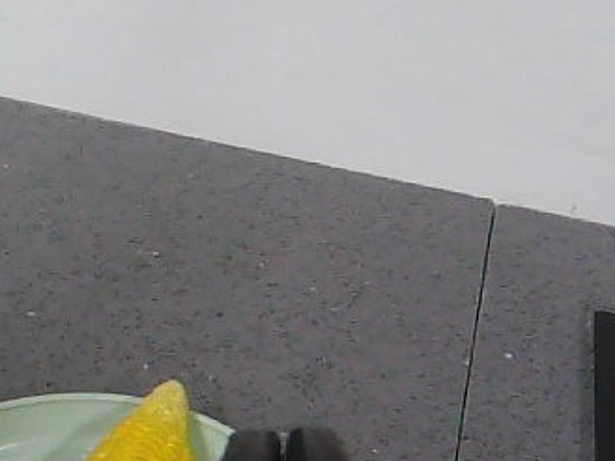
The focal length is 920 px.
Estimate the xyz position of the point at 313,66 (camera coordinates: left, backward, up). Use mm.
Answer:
(-4, -582, 102)

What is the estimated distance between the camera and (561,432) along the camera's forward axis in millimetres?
428

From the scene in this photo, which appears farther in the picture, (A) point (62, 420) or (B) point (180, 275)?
(B) point (180, 275)

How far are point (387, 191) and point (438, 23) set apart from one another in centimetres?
10.8

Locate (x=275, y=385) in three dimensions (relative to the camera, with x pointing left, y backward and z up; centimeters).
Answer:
(1.5, -43.4, -7.4)

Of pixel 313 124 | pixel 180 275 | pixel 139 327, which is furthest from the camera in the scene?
pixel 313 124

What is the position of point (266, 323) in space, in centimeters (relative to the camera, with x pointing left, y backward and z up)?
(2.1, -47.1, -4.8)

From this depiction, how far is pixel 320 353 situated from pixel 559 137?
216 millimetres

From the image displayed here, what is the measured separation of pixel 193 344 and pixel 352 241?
0.131 meters

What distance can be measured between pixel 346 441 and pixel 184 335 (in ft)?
0.332

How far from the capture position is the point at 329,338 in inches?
18.39

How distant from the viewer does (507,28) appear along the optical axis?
21.24 inches

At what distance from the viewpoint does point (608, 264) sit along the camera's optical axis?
0.546 meters

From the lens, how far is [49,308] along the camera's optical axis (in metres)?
0.463

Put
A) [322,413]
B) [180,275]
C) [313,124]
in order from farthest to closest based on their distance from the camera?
[313,124], [180,275], [322,413]

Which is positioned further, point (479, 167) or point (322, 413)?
point (479, 167)

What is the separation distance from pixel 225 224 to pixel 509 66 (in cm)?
19.0

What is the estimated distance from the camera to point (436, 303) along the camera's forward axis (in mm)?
500

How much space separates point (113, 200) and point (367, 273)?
15.9 cm

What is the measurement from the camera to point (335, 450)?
0.106m

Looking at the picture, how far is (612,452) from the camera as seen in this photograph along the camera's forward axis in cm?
41.7

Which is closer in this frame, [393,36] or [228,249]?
[228,249]

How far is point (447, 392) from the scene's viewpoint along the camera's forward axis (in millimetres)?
442
